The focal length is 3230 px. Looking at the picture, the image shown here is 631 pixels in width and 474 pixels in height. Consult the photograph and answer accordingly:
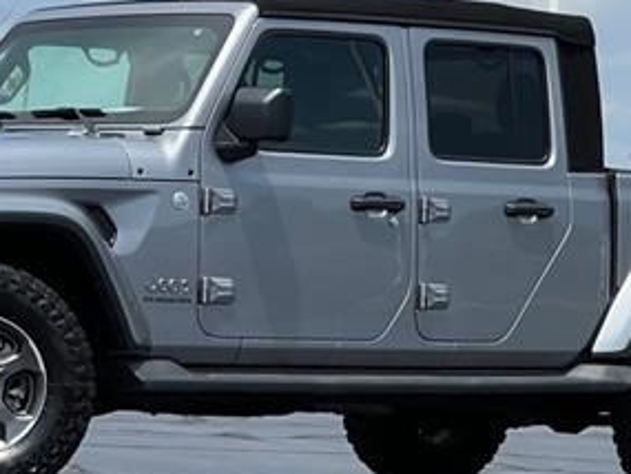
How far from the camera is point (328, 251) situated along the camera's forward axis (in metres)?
12.3

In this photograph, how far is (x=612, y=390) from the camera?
42.6ft

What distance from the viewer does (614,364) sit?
42.9 feet

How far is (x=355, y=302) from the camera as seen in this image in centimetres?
1243

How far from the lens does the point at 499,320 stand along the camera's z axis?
1279 centimetres

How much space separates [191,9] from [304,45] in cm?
46

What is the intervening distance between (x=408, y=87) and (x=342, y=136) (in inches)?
15.6

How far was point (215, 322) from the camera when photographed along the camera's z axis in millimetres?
12059

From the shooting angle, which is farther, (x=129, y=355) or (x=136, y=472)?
(x=136, y=472)

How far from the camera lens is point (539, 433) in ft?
69.3

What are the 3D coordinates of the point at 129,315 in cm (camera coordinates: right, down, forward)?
(-69, 29, 1187)

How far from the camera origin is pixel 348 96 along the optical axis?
12658 millimetres

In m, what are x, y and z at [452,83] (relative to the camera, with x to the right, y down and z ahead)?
(0.55, -0.62, 12.97)

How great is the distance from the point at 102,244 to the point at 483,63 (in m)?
2.15

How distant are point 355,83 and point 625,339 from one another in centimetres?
154

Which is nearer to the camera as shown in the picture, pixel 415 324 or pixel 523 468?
pixel 415 324

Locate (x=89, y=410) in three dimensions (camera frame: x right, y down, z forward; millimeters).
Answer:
(-823, 633, 11740)

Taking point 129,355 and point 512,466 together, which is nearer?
point 129,355

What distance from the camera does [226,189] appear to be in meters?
12.1

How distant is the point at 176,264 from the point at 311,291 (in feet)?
2.05

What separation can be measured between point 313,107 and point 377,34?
46cm
